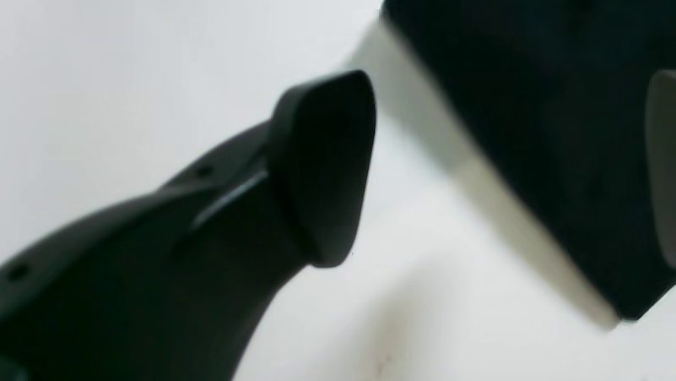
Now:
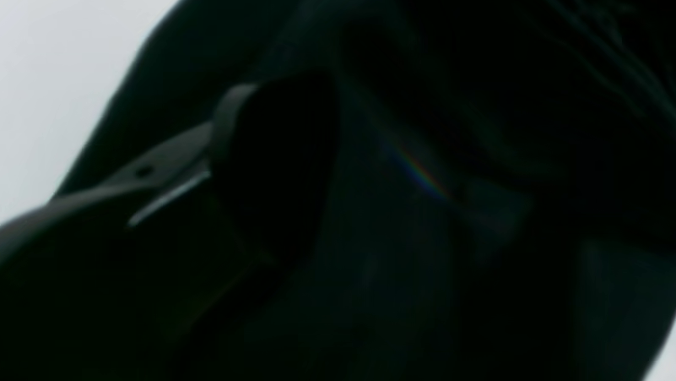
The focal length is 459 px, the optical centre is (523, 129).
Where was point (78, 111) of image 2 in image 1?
out of view
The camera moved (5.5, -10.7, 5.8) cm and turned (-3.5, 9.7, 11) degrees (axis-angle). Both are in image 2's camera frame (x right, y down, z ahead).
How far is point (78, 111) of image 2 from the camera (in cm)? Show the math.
In image 1: out of view, so can't triangulate
Estimated depth: about 13.2 cm
